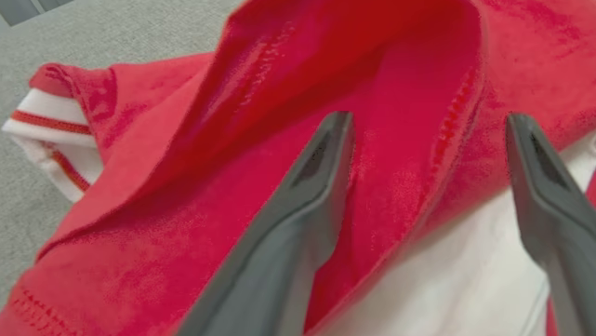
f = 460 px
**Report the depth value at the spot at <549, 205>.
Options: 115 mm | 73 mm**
73 mm

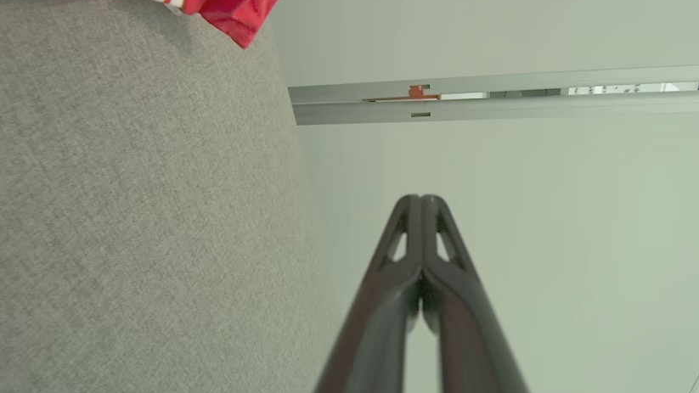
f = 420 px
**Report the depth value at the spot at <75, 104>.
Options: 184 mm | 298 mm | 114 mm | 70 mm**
184 mm

